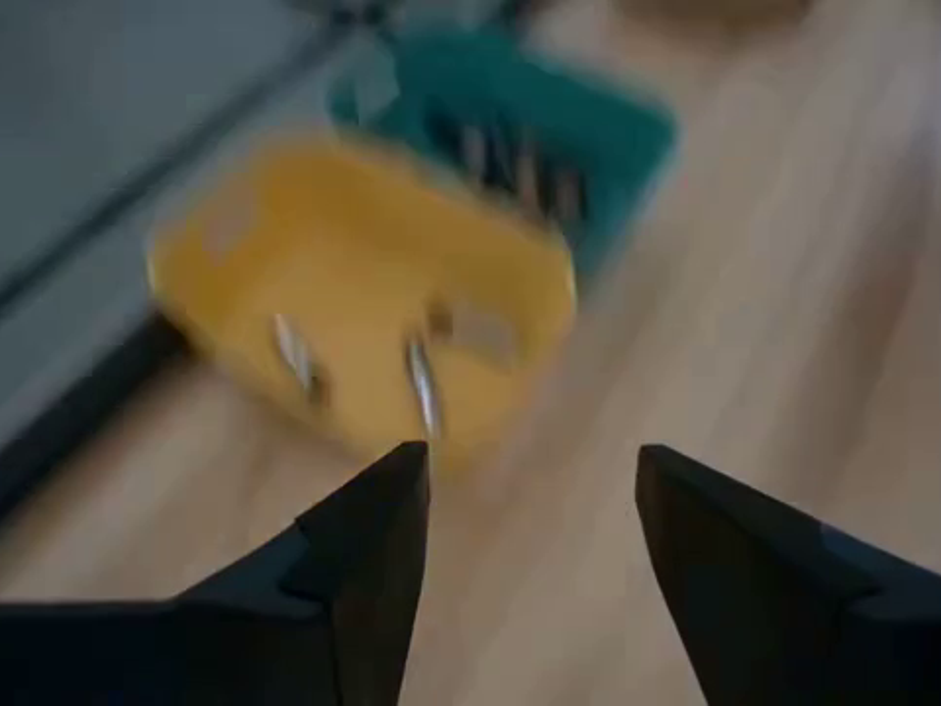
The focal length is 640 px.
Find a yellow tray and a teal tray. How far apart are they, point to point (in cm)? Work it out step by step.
Yellow tray: at (336, 246), depth: about 31.1 cm
Teal tray: at (461, 75), depth: about 33.7 cm
Difference across the image: about 11.3 cm
Depth difference = 33.7 - 31.1 = 2.6 cm
Straight-line distance = sqrt(difference across the image^2 + depth difference^2) = sqrt(11.3^2 + 2.6^2) = 11.6 cm
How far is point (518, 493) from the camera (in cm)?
25.9
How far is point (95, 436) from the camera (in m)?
0.27
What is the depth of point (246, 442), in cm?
26.9
